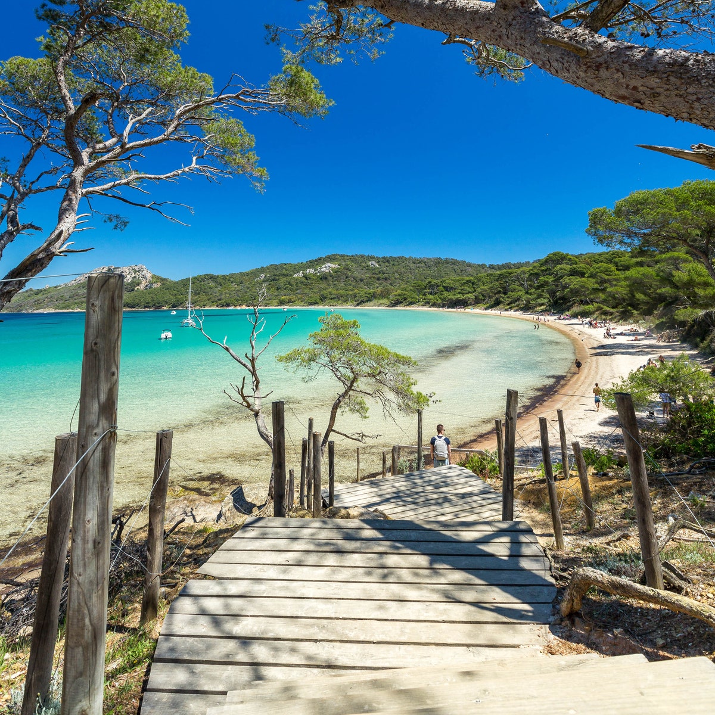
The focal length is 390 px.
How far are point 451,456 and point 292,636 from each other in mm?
10042

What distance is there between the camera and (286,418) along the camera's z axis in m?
17.3

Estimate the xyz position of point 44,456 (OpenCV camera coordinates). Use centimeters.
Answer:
(-1081, 340, 1335)

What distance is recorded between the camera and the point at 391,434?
47.5 feet

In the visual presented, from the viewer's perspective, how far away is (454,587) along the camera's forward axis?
2.64 m

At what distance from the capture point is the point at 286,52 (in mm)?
5555

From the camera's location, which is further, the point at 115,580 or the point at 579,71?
the point at 115,580

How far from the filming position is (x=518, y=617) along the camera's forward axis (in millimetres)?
2350

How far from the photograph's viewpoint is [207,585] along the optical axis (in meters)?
2.69

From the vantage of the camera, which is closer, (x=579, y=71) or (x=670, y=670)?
(x=670, y=670)

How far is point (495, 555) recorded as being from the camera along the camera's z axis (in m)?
3.03

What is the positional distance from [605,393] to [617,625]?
11485 millimetres

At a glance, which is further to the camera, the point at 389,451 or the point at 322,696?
the point at 389,451

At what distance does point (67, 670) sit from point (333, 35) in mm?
6356

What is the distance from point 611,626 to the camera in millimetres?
2385

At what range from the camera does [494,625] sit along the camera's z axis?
7.50ft

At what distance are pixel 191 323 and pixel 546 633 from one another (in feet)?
25.9

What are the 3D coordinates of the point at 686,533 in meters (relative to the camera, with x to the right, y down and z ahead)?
(3.47, 1.86, 4.08)

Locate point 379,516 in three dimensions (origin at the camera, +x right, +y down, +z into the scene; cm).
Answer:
(27, 200, 487)

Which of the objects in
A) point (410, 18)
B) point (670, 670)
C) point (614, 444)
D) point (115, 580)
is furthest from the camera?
point (614, 444)

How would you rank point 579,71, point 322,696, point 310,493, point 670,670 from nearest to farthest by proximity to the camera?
1. point 670,670
2. point 322,696
3. point 579,71
4. point 310,493

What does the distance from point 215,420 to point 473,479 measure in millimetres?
13594

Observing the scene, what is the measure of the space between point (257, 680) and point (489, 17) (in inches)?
175
